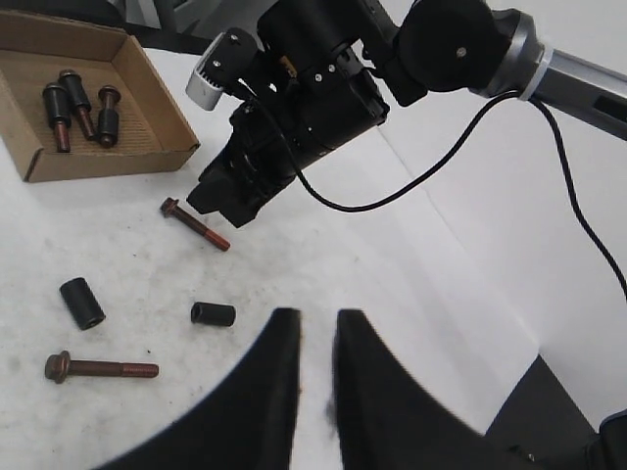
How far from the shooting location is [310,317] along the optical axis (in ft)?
1.611

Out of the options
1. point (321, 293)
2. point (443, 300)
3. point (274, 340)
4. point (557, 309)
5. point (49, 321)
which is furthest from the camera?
point (557, 309)

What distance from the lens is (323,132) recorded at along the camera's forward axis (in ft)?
1.187

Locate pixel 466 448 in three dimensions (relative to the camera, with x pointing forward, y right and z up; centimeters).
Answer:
(6.4, 2.0, -3.1)

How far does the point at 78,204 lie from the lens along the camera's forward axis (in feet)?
1.314

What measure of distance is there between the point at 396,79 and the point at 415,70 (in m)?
0.016

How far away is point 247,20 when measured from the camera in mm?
1039

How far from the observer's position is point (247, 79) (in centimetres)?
35.4

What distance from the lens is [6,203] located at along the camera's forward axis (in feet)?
1.188

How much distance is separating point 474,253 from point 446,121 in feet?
0.745

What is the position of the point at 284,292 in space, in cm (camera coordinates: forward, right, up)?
(49.0, -3.0, -7.9)

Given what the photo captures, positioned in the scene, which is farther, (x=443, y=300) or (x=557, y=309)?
(x=557, y=309)

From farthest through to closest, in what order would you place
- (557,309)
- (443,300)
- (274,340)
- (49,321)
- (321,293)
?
(557,309) → (443,300) → (321,293) → (49,321) → (274,340)

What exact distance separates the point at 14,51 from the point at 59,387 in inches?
12.49

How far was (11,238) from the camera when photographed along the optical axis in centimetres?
34.9

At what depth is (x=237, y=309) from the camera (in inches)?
17.27

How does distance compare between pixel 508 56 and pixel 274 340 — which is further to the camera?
pixel 508 56

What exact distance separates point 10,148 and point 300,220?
302 mm

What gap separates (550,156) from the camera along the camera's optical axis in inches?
28.27

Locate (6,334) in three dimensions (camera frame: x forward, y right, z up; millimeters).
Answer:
(310, -195, -76)

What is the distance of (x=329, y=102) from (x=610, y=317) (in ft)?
1.954

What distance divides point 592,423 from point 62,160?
2.641ft

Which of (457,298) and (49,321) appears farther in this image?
(457,298)
